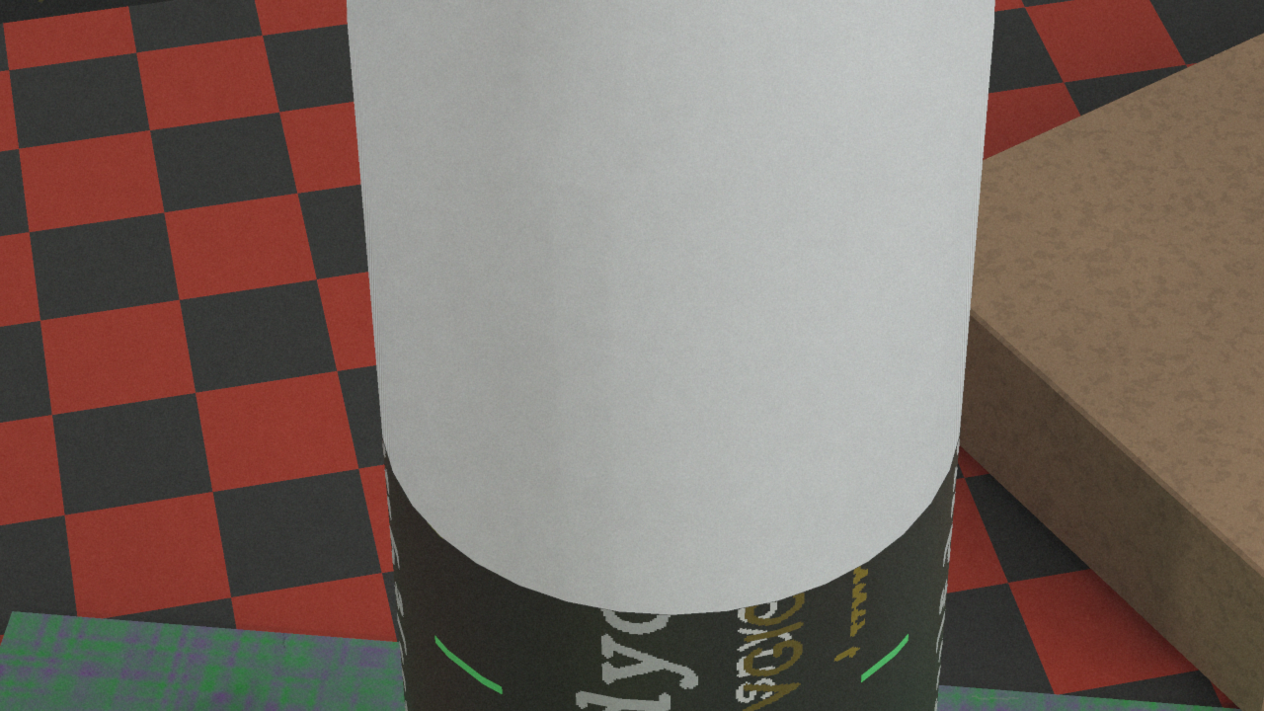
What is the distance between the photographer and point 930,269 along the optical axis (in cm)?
43.7

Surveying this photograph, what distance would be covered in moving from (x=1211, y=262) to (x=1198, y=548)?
7.8 cm

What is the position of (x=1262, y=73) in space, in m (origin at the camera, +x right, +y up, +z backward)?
(0.144, 0.064, -0.735)

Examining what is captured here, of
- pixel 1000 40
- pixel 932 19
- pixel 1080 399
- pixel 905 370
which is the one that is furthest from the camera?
pixel 1000 40

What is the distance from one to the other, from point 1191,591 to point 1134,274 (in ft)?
0.249

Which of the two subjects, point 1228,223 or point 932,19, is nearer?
point 932,19

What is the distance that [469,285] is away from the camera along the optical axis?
0.428 m

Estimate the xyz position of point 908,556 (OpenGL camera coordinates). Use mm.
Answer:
(41, -30, -474)

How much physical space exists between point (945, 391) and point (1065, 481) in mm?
214

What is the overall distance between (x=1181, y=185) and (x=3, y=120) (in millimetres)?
290

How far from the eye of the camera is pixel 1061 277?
2.244ft

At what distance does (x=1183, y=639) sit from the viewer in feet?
2.148

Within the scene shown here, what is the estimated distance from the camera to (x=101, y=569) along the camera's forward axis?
0.682 meters

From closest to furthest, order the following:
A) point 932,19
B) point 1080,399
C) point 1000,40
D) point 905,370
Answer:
point 932,19 < point 905,370 < point 1080,399 < point 1000,40

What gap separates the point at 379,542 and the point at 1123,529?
0.515ft

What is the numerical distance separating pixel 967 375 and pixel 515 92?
0.973 feet

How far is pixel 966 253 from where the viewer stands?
44.9 cm

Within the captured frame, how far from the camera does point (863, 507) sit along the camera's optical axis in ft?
1.498

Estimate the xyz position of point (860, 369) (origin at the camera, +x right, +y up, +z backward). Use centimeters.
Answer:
(3.1, -0.2, -43.7)

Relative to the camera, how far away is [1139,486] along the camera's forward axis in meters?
0.646

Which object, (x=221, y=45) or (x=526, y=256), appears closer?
(x=526, y=256)

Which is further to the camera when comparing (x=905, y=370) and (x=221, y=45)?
(x=221, y=45)

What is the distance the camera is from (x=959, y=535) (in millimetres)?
688
